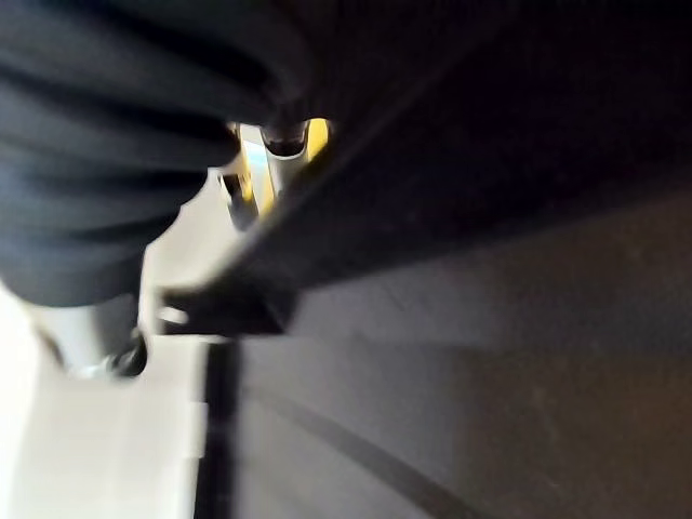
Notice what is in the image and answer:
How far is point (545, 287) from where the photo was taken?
0.255ft

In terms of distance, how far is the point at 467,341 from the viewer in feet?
0.37

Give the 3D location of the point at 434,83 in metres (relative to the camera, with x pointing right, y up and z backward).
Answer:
(0.023, 0.043, -0.076)

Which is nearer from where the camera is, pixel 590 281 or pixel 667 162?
pixel 667 162

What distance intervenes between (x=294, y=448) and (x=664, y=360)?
15.3 centimetres

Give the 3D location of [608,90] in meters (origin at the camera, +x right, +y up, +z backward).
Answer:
(0.055, 0.037, -0.067)

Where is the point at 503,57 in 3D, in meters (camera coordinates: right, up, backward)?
(0.038, 0.048, -0.075)

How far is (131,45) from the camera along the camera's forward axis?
0.07 meters

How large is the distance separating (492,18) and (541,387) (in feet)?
0.31

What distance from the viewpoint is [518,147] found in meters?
0.07

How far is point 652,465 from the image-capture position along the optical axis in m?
0.08

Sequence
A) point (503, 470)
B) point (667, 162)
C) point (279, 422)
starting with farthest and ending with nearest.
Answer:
1. point (279, 422)
2. point (503, 470)
3. point (667, 162)

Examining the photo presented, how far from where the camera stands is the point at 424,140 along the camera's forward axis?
8.2 cm

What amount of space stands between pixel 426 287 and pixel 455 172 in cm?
3.6

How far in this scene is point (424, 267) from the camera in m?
0.10

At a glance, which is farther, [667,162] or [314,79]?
[314,79]

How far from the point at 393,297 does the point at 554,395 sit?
0.195 ft

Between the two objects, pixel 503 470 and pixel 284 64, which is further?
pixel 503 470

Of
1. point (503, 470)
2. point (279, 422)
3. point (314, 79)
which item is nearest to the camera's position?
point (314, 79)

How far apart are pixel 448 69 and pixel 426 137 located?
14 mm

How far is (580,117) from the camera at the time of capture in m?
0.07

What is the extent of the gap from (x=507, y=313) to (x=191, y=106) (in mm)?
88

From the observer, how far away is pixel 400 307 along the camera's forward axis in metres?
0.14
